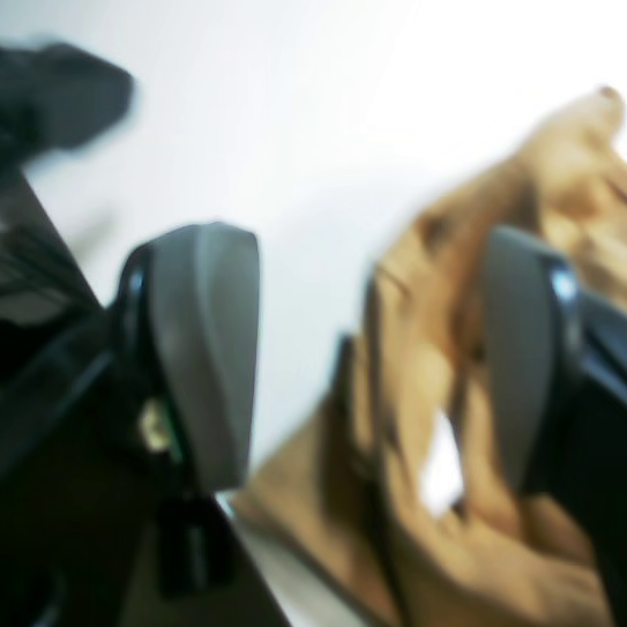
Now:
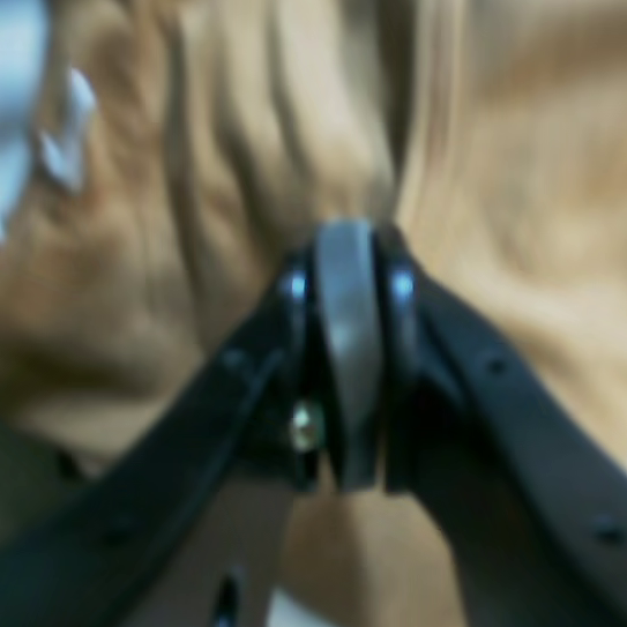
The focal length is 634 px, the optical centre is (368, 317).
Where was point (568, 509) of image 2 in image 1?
on the gripper
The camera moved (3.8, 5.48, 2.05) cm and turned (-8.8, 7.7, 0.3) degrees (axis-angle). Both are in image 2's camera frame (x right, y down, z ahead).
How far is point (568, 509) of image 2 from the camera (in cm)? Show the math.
In image 1: it moves with the camera, so can't triangulate
Depth by eye ≈ 5.9 cm
